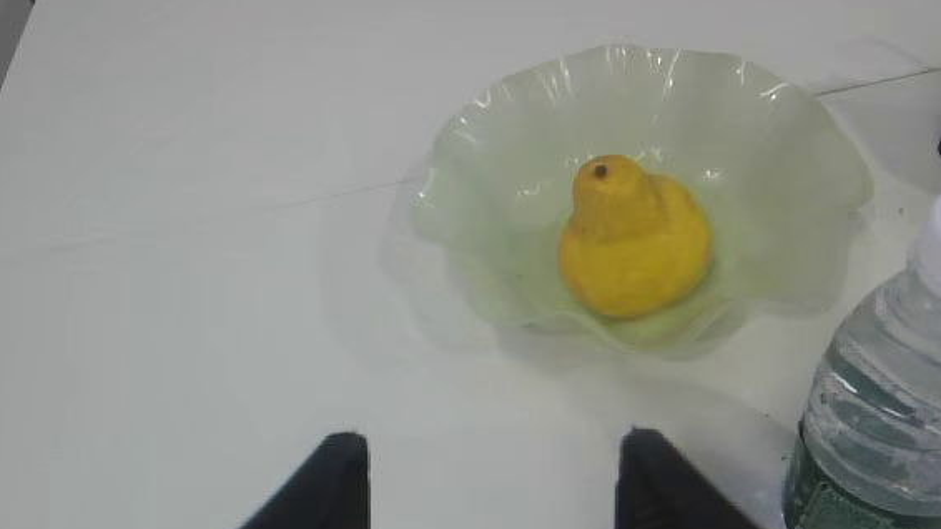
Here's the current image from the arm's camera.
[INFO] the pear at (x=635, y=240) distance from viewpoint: 14.8 inches
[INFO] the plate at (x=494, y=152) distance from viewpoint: 18.3 inches
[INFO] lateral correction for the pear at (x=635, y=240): Right
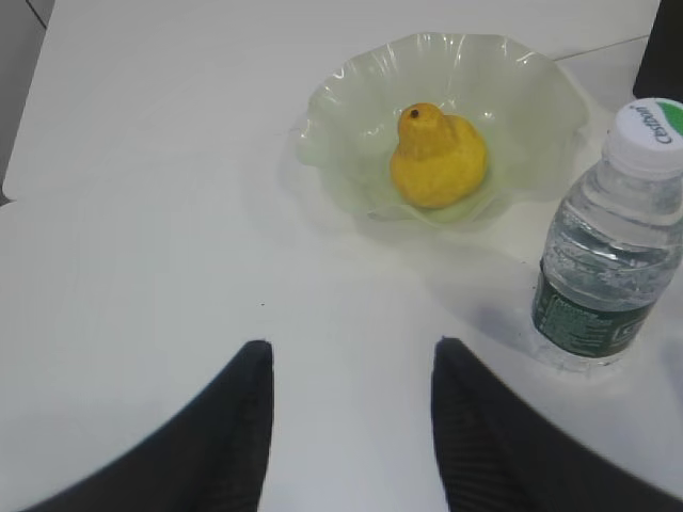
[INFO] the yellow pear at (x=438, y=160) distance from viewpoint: 15.0 inches
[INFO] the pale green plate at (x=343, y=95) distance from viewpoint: 18.3 inches
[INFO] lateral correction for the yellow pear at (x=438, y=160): Right
